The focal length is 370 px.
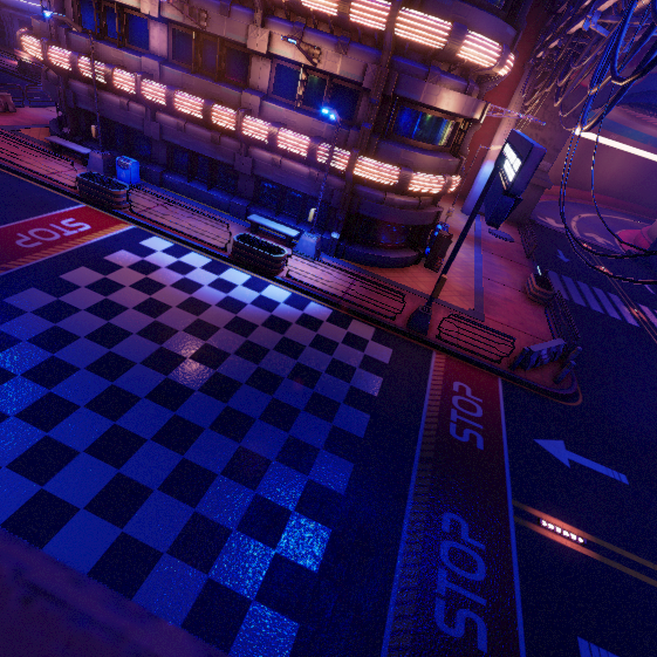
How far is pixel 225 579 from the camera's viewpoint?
21.8 ft

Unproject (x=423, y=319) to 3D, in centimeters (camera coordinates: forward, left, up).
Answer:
(1468, -370, 34)

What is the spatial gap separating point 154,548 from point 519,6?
21.2 metres

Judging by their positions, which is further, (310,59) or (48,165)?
(48,165)

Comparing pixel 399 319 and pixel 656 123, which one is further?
pixel 656 123

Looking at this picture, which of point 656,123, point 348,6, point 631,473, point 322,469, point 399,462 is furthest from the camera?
point 656,123

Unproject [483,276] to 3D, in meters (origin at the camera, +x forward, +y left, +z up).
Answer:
(21.70, -8.86, 2.91)

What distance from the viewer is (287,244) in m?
17.9

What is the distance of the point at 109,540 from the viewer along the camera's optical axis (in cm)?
664

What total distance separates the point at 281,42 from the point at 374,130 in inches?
191

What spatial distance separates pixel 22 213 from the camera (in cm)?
1466

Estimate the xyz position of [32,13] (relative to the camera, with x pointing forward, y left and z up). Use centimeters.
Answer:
(3649, 2828, 2998)

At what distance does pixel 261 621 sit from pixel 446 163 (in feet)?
56.9

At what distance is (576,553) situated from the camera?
29.5 ft

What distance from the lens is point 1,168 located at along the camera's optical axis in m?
17.3

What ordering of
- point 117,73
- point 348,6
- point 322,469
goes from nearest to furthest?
point 322,469 → point 348,6 → point 117,73

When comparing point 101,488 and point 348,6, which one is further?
point 348,6

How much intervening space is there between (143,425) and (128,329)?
366 cm

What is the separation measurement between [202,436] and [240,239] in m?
9.26

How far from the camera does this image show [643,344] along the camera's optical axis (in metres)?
20.4

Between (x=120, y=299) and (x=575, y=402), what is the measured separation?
54.7ft

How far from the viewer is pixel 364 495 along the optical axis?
871cm

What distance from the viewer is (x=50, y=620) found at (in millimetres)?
237
